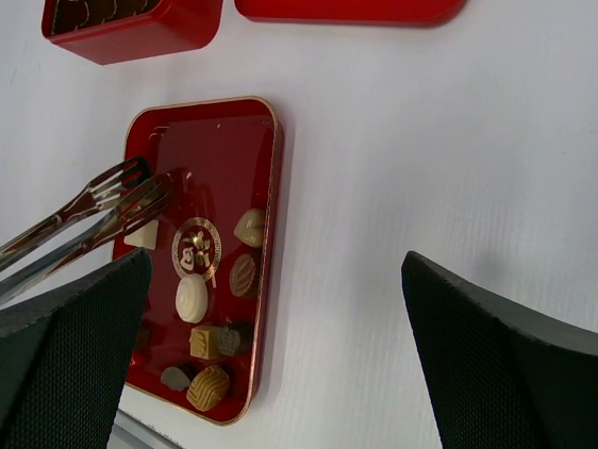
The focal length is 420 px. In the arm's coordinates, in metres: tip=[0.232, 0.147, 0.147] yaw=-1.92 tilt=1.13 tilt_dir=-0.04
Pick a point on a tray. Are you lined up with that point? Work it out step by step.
Tray: pixel (271, 222)
Spot straight below the gripper: (394, 269)
Offset right in the picture ≈ -0.085 m
Offset up in the picture ≈ 0.034 m
Picture right, in the arm's axes = (cos(yaw), sin(yaw)) = (cos(-1.92), sin(-1.92)) = (-0.342, -0.940)
Picture up, in the arm's axes = (-sin(yaw), cos(yaw)) = (0.940, -0.342)
Move = offset right · picture right + offset up · picture up = -0.085 · (-0.342, -0.940) + 0.034 · (0.940, -0.342) = (0.061, 0.068) m
Target = tip + move = (0.232, 0.147) + (0.061, 0.068) = (0.293, 0.215) m
Distance to move = √(0.061² + 0.068²) = 0.091 m
Lined up (within 0.02 m)? 0.091 ≥ 0.02, so no
